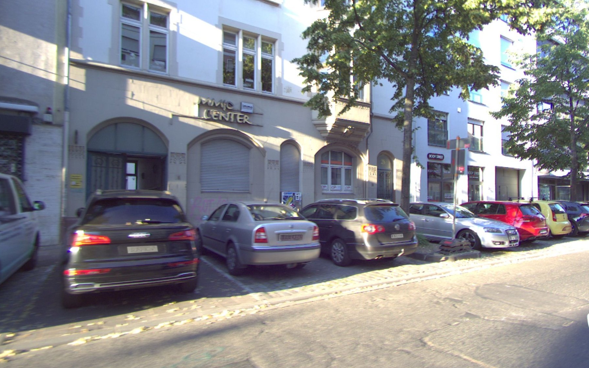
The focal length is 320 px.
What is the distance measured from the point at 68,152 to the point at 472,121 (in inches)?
848

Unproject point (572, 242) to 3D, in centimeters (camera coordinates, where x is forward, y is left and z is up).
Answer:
(1110, -958, -192)

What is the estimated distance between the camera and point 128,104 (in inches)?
411

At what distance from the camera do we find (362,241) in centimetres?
676

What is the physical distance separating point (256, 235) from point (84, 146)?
742cm

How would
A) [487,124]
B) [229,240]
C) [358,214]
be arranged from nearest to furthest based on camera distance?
[229,240] < [358,214] < [487,124]

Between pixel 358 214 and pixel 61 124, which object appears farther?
pixel 61 124

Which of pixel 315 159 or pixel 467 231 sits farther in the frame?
pixel 315 159

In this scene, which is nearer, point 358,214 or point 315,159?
point 358,214

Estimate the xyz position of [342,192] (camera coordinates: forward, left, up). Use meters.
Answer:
(15.25, -2.28, -0.39)

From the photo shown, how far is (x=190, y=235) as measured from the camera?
495cm

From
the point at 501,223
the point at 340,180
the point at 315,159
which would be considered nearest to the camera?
the point at 501,223

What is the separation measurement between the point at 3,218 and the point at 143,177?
14.2 metres

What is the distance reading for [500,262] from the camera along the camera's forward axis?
7.80m

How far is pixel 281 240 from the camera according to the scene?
588cm

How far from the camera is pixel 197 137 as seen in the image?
1171cm

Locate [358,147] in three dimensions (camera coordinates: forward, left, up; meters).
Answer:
(15.51, -3.09, 1.67)

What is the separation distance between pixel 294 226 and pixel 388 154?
11.9 m

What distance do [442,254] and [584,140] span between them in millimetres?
13842

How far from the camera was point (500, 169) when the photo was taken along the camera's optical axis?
902 inches

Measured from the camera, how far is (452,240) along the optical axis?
844 centimetres

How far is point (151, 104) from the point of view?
35.5 feet

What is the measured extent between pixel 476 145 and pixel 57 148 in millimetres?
22336
